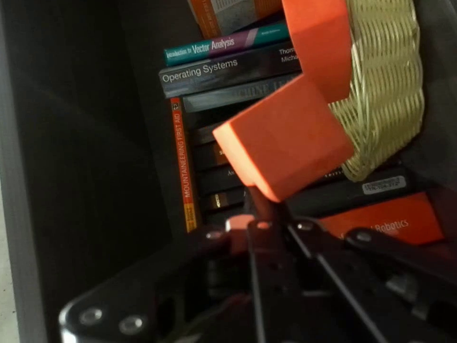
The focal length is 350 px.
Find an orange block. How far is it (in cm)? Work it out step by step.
Location: (316, 17)
Endpoints: (296, 53), (351, 43)
Size in the image = sqrt((351 - 296)**2 + (53 - 43)**2) = 56 px
Actual size ~ 3.8 cm
Depth = focal length * actual size / size in the image = 350 * 3.8 / 56 = 23.8 cm
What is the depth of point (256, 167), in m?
0.144
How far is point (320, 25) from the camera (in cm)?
22.6
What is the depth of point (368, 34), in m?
0.260
